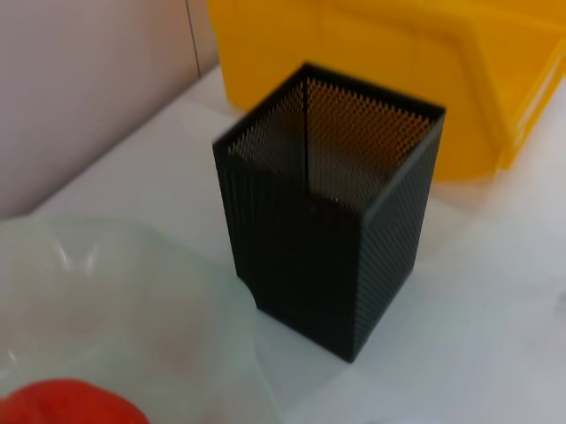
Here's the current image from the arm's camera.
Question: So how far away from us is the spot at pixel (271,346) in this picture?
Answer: 27.7 cm

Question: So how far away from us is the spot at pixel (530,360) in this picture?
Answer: 26.3 cm

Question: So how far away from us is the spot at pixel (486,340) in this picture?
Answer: 27.1 cm

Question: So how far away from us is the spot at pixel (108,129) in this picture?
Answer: 39.4 cm

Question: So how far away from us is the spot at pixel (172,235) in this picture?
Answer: 33.0 cm

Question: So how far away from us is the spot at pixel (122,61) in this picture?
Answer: 38.0 cm

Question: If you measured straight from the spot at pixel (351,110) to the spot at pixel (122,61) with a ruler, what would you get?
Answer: 20.1 cm

